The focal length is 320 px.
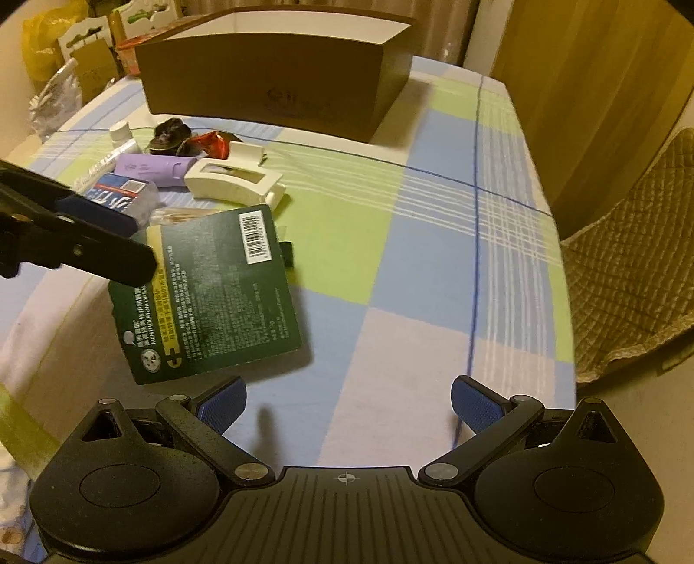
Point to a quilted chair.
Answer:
[629,282]

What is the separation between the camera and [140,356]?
159 mm

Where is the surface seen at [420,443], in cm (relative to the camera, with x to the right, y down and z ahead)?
(4.2, 8.1, 16.9)

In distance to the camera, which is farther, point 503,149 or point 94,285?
point 503,149

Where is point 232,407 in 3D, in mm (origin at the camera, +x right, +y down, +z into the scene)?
(-46, 43, 119)

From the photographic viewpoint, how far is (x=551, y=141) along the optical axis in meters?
0.61

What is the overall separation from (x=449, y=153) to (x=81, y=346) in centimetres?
40.0

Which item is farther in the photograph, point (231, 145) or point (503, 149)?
point (503, 149)

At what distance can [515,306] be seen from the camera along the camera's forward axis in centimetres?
22.3

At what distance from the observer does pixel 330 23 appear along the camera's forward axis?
15.08 inches

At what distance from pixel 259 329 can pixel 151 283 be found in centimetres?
7.1

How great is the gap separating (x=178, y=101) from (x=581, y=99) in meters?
0.80

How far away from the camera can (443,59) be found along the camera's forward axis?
1.12m

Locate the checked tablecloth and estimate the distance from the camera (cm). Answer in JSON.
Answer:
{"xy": [390, 270], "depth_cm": 23.2}

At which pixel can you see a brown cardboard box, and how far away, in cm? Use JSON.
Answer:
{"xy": [269, 87], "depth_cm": 29.2}

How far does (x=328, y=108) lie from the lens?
29.9cm

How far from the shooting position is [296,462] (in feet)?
0.52

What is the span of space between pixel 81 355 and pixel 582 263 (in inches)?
38.27

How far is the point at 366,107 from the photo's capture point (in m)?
0.29

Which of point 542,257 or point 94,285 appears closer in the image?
point 94,285
